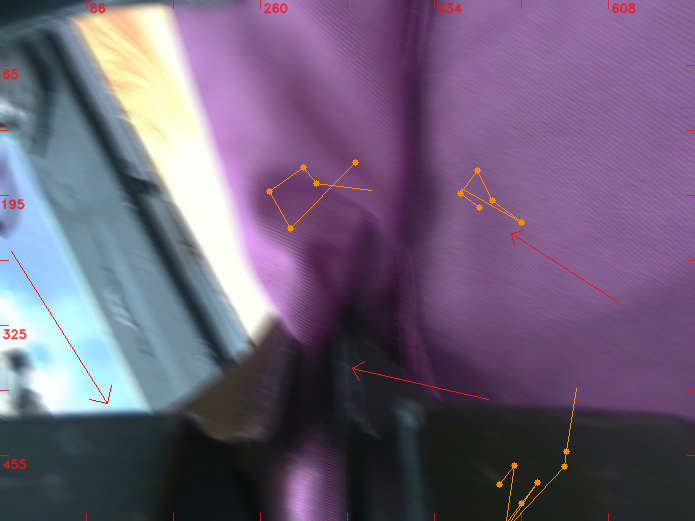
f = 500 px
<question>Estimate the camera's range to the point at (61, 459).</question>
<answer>3.1 cm</answer>
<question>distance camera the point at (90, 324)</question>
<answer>35.9 cm</answer>
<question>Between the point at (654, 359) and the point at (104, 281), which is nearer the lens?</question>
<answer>the point at (654, 359)</answer>
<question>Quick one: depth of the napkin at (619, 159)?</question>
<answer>9.0 cm</answer>
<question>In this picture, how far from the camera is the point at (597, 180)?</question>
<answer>9.3 cm</answer>
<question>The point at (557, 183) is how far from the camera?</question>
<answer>9.8 cm</answer>
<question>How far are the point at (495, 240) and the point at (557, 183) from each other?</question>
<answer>1.8 cm</answer>
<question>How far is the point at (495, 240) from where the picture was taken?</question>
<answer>11.0 cm</answer>
